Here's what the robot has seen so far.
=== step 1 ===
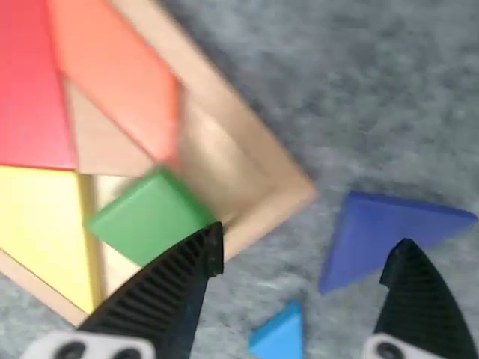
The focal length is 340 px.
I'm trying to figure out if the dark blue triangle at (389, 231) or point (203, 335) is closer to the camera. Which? The dark blue triangle at (389, 231)
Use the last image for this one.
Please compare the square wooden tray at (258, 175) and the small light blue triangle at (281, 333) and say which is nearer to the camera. The square wooden tray
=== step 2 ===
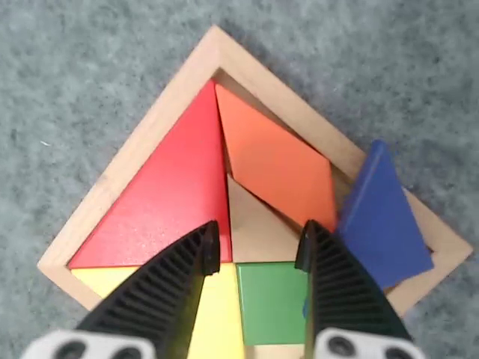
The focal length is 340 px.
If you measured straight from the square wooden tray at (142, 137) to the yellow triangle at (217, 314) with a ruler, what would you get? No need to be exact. Around 83 mm
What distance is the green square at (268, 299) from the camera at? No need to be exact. Around 145 mm
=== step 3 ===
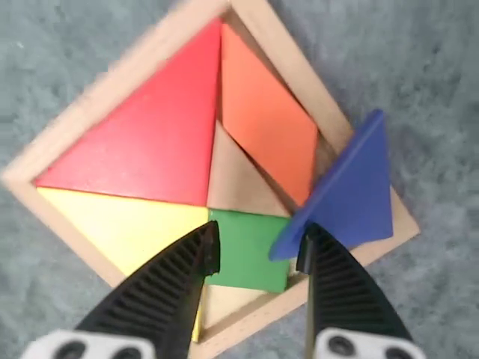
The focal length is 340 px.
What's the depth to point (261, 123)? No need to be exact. Around 133 mm
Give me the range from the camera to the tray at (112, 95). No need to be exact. Around 134 mm
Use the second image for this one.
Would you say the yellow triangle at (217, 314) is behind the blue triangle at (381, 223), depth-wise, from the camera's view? Yes
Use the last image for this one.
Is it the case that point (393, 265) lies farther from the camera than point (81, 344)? Yes
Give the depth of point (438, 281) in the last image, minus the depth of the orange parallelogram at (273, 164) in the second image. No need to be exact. 21 mm
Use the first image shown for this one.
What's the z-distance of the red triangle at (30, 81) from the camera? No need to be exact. Around 106 mm
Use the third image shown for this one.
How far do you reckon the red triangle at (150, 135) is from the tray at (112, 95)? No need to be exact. Around 21 mm
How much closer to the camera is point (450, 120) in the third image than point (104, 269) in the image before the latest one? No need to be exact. 24 mm
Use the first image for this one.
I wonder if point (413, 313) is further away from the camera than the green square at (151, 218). No
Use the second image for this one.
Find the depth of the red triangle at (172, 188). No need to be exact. Around 140 mm
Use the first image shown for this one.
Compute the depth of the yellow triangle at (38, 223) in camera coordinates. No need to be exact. Around 132 mm
